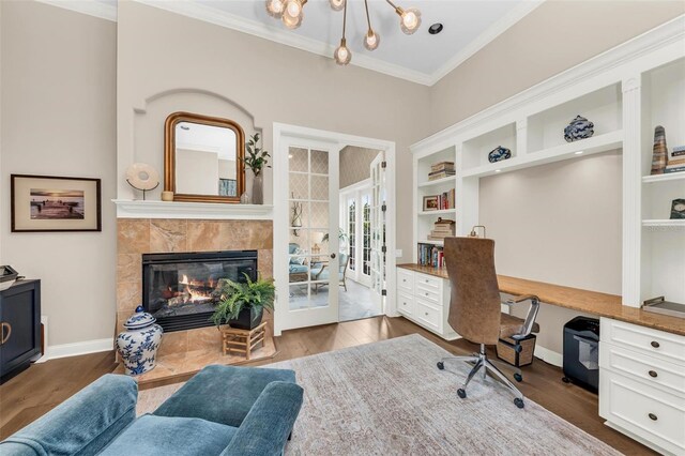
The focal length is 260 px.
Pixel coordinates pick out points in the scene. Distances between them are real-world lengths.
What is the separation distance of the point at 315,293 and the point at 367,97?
2832mm

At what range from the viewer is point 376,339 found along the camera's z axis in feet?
9.93

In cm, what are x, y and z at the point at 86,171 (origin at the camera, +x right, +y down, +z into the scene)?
(-263, -58, 268)

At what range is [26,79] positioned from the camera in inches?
98.6

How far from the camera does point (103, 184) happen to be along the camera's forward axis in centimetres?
274

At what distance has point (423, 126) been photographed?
4125 mm

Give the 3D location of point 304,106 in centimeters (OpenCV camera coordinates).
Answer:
(-48, -155, 333)

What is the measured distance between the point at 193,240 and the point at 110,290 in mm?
1032

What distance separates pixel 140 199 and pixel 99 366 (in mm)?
1611

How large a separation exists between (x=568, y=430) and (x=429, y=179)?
2.95 meters

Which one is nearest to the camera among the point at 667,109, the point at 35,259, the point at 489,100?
the point at 667,109

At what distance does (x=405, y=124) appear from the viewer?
3.97 meters

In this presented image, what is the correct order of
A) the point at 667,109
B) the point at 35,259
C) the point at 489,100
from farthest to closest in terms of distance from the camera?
the point at 489,100
the point at 35,259
the point at 667,109

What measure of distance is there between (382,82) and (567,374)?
3.94m

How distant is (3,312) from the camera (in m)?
2.15

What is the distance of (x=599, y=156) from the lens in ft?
7.30

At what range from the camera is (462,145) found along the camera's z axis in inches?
125

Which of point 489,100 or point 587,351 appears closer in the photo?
point 587,351

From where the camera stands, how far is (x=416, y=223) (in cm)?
387

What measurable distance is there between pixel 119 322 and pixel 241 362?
121 centimetres

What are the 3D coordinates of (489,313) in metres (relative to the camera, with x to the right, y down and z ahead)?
(1.09, 0.63, 1.93)

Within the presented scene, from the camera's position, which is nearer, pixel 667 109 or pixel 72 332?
pixel 667 109

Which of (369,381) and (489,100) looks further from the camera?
(489,100)
